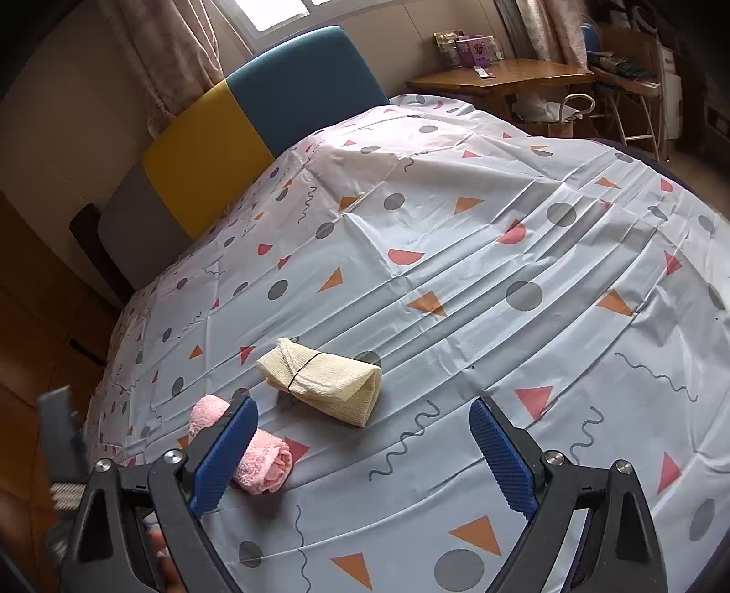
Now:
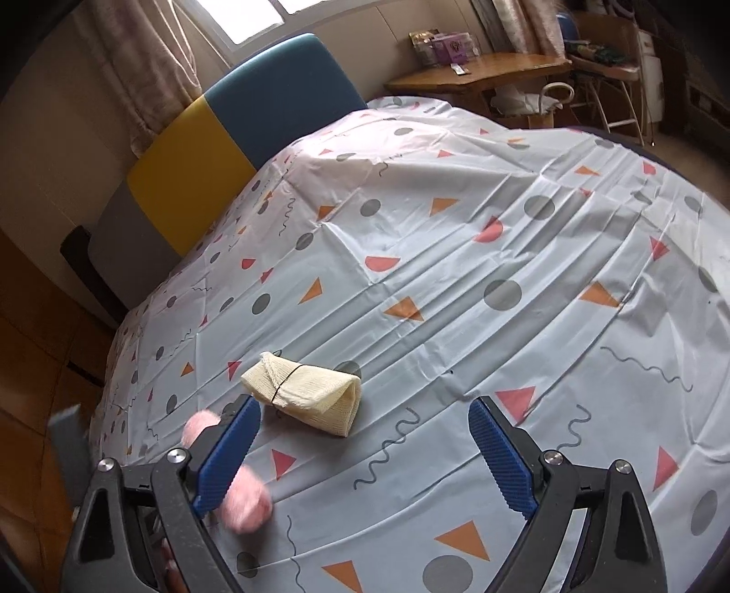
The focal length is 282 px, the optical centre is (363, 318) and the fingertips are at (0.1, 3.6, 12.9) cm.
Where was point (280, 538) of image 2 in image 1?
[287, 528]
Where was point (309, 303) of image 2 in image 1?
[328, 291]
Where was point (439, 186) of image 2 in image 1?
[463, 185]
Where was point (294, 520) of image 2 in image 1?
[303, 509]
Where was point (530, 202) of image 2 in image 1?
[552, 209]
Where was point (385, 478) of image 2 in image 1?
[402, 470]
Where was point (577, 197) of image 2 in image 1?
[598, 208]
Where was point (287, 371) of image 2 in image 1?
[305, 357]
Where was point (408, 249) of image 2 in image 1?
[431, 245]
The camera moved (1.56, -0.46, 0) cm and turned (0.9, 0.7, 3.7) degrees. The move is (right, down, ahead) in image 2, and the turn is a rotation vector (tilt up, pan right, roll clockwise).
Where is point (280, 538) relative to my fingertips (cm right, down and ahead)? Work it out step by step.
Match in image 1: (287, 528)
Lens distortion: too large to triangulate
Depth by eye ≈ 16.4 cm
Right of the camera ≈ -6.6 cm
Down from the camera ≈ 17.5 cm
Offset = (right, down, depth) - fingertips = (-6.6, 17.5, 16.4) - (0.1, 3.6, 12.9) = (-6.7, 13.9, 3.5) cm
Between the fingers? no
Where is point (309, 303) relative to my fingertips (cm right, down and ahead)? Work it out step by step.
Match in image 1: (328, 291)
Lens distortion: too large to triangulate
Depth by eye ≈ 28.9 cm
Right of the camera = (x - centre x) × depth / focal length = (309 - 363) × 28.9 / 282 = -5.5 cm
Down from the camera = (y - centre y) × depth / focal length = (303 - 318) × 28.9 / 282 = -1.5 cm
Offset = (right, down, depth) - fingertips = (-5.5, -1.5, 28.9) - (0.1, 3.6, 12.9) = (-5.6, -5.1, 16.0) cm
Between the fingers? no
